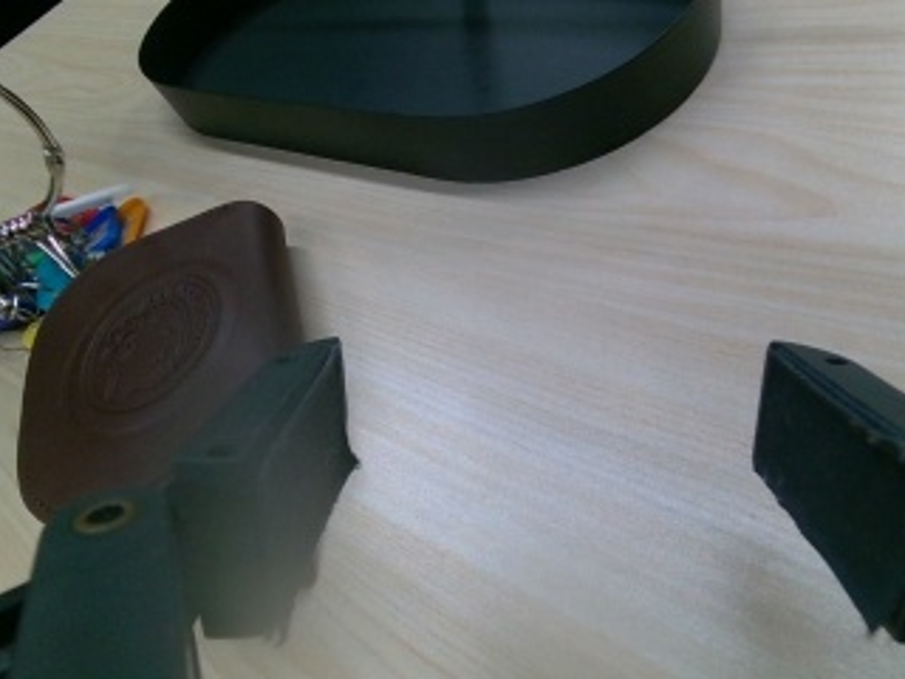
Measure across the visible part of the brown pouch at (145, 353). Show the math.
Physical size ~ 11.0 cm
Endpoints: (20, 482), (279, 217)
Size in the image = sqrt((279 - 20)**2 + (482 - 217)**2) = 371 px
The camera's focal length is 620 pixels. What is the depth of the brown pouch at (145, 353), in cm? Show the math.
Depth = focal length * physical size / size in the image = 620 * 11.0 / 371 = 18.4 cm
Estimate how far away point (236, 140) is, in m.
0.29
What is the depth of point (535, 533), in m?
0.15
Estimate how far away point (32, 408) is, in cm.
18.2
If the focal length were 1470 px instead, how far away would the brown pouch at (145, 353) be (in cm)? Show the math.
Depth = focal length * physical size / size in the image = 1470 * 11.0 / 371 = 43.6 cm
